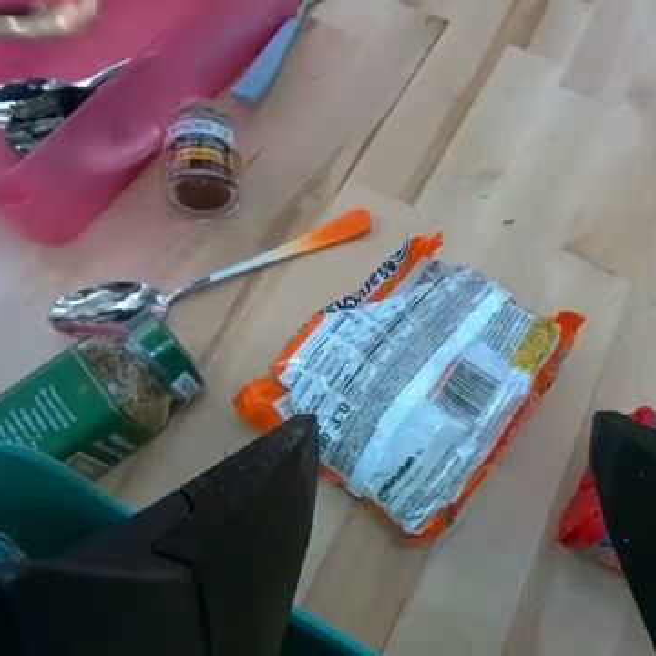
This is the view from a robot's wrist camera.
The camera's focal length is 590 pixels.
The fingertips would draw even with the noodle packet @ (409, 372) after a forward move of 6 in.
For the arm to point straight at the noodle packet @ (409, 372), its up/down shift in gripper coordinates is 2 in down.
